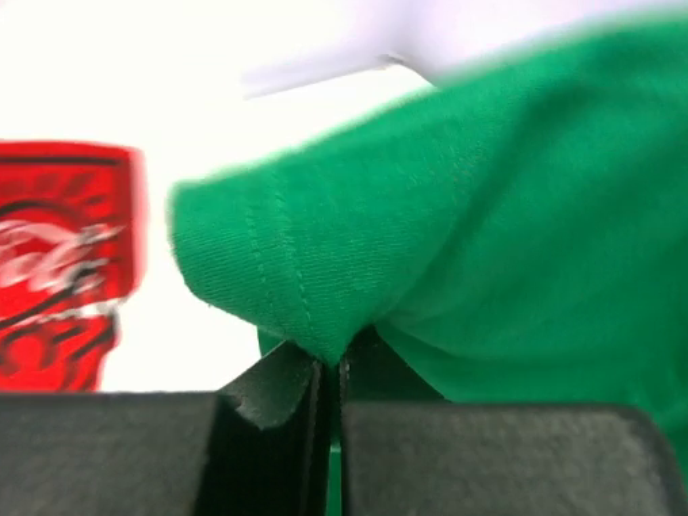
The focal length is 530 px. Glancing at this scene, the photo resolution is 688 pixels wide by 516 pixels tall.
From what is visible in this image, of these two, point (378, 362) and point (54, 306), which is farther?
point (54, 306)

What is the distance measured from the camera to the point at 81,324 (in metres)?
0.429

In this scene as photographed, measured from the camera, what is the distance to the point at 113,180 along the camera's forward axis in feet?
1.286

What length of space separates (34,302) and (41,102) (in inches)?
6.59

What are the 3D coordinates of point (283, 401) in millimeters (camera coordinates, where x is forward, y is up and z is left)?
(79, -21, 9)

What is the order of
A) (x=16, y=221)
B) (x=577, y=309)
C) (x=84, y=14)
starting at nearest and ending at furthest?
(x=577, y=309), (x=84, y=14), (x=16, y=221)

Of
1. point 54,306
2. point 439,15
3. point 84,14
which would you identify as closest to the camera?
point 84,14

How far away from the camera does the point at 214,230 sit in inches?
3.85

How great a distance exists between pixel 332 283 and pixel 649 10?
733mm

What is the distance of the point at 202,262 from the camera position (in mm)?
98

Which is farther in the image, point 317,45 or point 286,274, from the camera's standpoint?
point 317,45

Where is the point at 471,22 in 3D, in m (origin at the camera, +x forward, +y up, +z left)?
(0.818, 0.375, -0.204)

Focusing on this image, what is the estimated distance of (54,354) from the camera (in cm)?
41.2

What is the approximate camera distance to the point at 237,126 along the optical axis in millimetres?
676

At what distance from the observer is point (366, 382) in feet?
0.300

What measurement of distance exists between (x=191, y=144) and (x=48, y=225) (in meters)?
0.124

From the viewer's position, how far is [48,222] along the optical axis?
1.304 ft

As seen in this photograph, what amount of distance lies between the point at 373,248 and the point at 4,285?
0.430 m

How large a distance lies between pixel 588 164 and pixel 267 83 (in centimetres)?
68.3

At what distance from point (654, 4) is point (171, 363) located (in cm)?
69.3

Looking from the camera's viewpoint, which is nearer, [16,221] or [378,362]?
[378,362]

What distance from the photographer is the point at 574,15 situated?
0.702 m

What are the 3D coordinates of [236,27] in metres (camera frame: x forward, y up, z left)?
(0.671, 0.295, 0.138)
